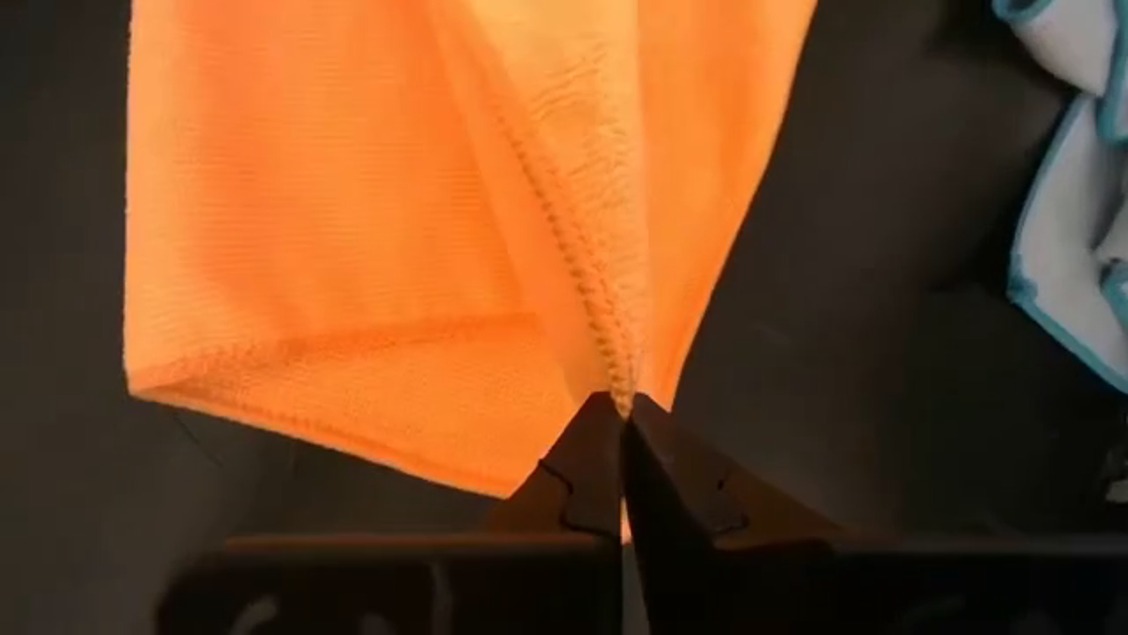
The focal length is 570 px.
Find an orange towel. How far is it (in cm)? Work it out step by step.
Pixel: (445, 177)
Opposite edges: (127, 247), (727, 247)
Size in the image = 727 − 127 = 600 px
Actual size ≈ 17.1 cm
Depth = focal length × actual size / size in the image = 570 × 17.1 / 600 = 16.2 cm
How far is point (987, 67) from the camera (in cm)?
22.7
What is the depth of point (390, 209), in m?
0.158
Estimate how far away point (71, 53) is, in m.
0.138
